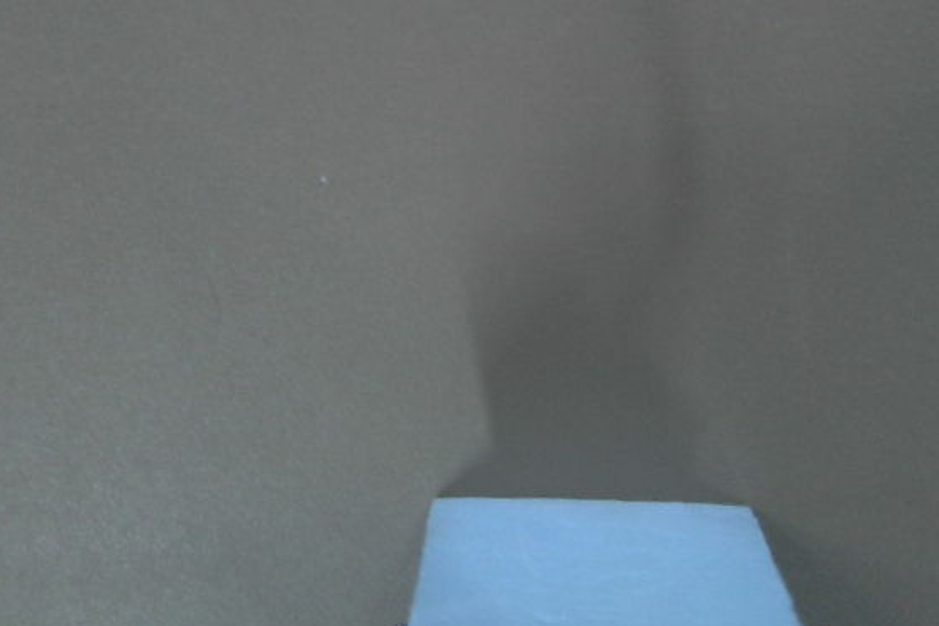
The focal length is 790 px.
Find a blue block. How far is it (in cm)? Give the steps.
Location: (511, 567)
Edges: (422, 566), (774, 566)
Apparent size = 774 − 422 = 352 px
Actual size ≈ 6.0 cm
Depth = focal length × actual size ÷ apparent size = 790 × 6.0 ÷ 352 = 13.5 cm
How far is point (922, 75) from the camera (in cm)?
13.6
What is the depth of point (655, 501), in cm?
15.6
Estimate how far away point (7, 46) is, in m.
0.137
